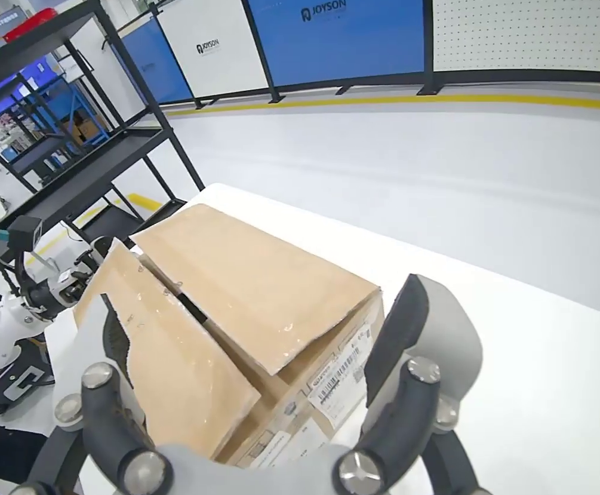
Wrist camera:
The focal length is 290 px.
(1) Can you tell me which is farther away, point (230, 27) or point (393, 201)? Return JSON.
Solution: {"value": "point (230, 27)"}
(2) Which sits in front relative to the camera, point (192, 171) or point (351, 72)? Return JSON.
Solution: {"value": "point (192, 171)"}
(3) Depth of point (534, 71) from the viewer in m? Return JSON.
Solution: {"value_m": 1.80}
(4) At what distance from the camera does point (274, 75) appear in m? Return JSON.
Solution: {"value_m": 2.86}
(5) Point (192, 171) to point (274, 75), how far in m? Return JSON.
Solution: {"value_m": 2.36}
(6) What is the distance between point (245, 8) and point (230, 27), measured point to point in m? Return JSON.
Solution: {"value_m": 0.26}
